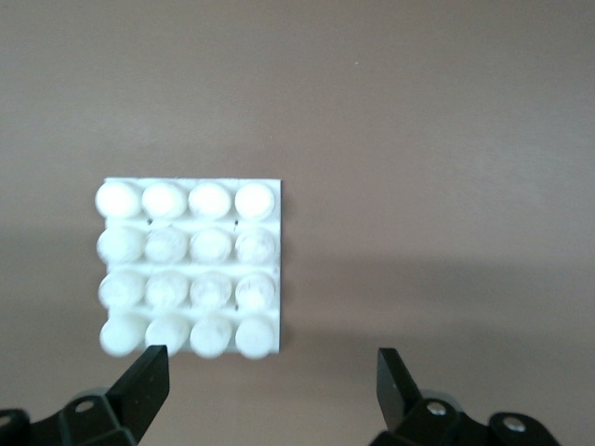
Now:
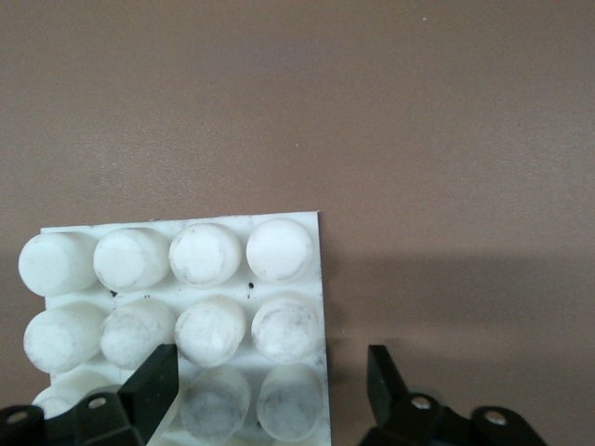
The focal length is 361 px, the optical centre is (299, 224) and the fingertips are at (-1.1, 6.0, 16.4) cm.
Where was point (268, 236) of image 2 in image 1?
[248, 192]
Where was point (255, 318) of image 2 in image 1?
[237, 239]
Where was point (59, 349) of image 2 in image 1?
[118, 250]
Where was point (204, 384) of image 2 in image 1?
[205, 276]
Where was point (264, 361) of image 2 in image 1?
[241, 269]
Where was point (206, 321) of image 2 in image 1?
[209, 239]
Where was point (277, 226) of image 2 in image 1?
[255, 186]
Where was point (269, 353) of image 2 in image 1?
[245, 260]
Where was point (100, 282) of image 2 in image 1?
[145, 212]
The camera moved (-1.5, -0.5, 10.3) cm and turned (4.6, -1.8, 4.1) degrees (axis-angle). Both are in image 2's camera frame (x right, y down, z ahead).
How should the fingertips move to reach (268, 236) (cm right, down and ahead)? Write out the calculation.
Same point in image 1: (248, 192)
Lens distortion: small, but the shift is too small to rely on once the turn is undone
Depth ≈ 14.6 cm
Right of the camera = (x − centre x) × depth / focal length = (268 − 299) × 14.6 / 361 = -1.3 cm
Down from the camera = (y − centre y) × depth / focal length = (236 − 224) × 14.6 / 361 = 0.5 cm
Offset = (right, down, depth) − fingertips = (-1.3, 0.5, 14.6) − (-1.1, 6.0, 16.4) = (-0.2, -5.5, -1.8) cm
Between the fingers? no
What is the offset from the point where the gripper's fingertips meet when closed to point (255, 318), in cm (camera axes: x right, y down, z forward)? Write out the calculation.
Same point in image 1: (237, 239)
Lens distortion: small
With the camera's turn undone = (237, 239) rotated by (-4.6, 1.8, -4.1) degrees = (250, 272)
Disparity in y = 272 − 318 = -46 px
Pixels from centre = 272 − 224 = 48 px
Depth = (focal length × move down − pixels from centre × move ahead) / disparity = (361 × (-0.5) − 48 × 10.3) / (-46) = (-180.5 − 494.4) / (-46) = -674.9 / (-46) = 14.7 cm
Right of the camera = (x − centre x) × depth / focal length = (255 − 299) × 14.7 / 361 = -1.8 cm
Down from the camera = (y − centre y) × depth / focal length = (318 − 224) × 14.7 / 361 = 3.8 cm
Offset = (right, down, depth) − fingertips = (-1.8, 3.8, 14.7) − (-1.1, 6.0, 16.4) = (-0.7, -2.2, -1.7) cm
Between the fingers? no
